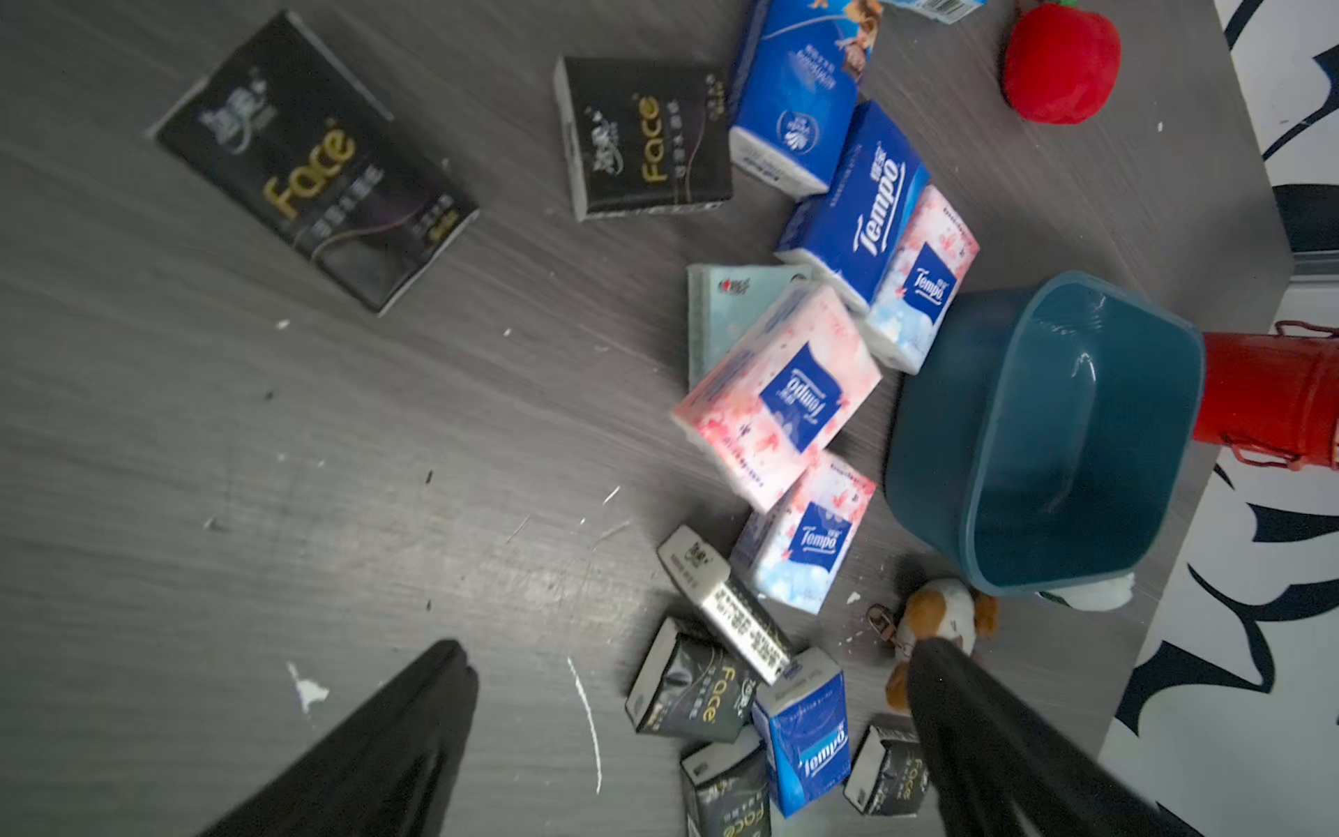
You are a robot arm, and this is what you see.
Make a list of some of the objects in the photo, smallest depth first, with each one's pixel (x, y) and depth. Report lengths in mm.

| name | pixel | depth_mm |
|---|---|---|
| pink tissue pack | [765, 413] | 171 |
| blue tissue pack | [800, 64] | 184 |
| blue tissue pack | [849, 234] | 210 |
| pink tissue pack | [792, 554] | 227 |
| pink tissue pack | [929, 264] | 236 |
| blue tissue pack | [801, 719] | 252 |
| brown plush toy | [946, 609] | 291 |
| teal plastic bin | [1042, 436] | 353 |

